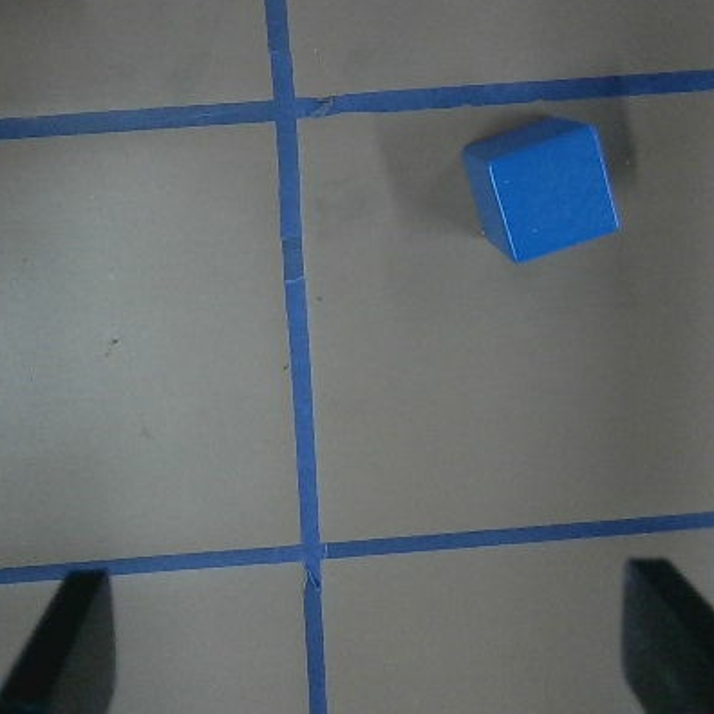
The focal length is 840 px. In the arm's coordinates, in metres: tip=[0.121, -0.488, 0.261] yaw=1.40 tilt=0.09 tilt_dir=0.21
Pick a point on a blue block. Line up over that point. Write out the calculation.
Blue block: pixel (539, 179)
Going straight down, the gripper lands at: (305, 291)
Gap right in the picture ~ 0.100 m
Gap up in the picture ~ 0.057 m
Picture right, in the arm's axes = (cos(yaw), sin(yaw)) = (cos(1.40), sin(1.40)) = (0.170, 0.985)
Picture up, in the arm's axes = (-sin(yaw), cos(yaw)) = (-0.985, 0.170)
Move = gap right * picture right + gap up * picture up = 0.100 * (0.170, 0.985) + 0.057 * (-0.985, 0.170) = (-0.039, 0.108) m
Goal = tip + move = (0.121, -0.488) + (-0.039, 0.108) = (0.082, -0.380) m
Distance to move = sqrt((-0.039)**2 + 0.108**2) = 0.115 m
Lined up already (within 0.02 m)? 0.115 >= 0.02, so no
